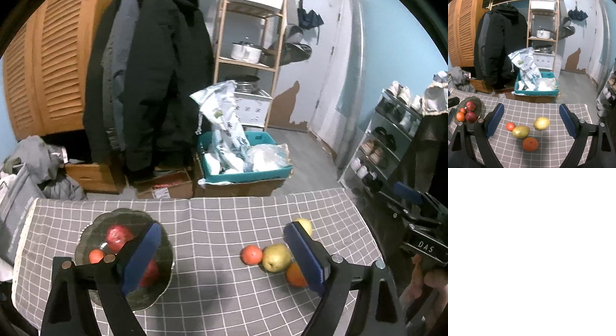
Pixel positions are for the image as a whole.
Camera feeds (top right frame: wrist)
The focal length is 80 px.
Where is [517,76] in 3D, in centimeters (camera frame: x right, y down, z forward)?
(-13.3, -6.6, 71.2)

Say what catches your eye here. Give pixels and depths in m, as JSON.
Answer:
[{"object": "small tangerine", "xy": [510, 126], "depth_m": 0.322}, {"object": "yellow pear", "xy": [521, 132], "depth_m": 0.291}, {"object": "orange", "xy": [529, 144], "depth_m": 0.252}]

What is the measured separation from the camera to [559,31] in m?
0.668

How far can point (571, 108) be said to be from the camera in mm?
434

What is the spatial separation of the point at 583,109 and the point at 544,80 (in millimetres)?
364

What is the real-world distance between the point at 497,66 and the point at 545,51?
53.3cm

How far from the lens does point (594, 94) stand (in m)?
1.080

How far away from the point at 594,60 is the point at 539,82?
151.5 cm

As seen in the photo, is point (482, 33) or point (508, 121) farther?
point (482, 33)

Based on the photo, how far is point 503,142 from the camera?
280mm

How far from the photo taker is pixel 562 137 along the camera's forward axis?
1.013ft

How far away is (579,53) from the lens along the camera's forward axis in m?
1.382

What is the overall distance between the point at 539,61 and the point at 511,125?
0.641m

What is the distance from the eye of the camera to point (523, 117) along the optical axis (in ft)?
1.331

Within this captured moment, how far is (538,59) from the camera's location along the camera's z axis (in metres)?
0.769

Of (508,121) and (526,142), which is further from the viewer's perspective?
(508,121)

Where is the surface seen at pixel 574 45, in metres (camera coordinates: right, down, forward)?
(0.847, -0.775, 1.295)

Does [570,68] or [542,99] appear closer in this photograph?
[542,99]
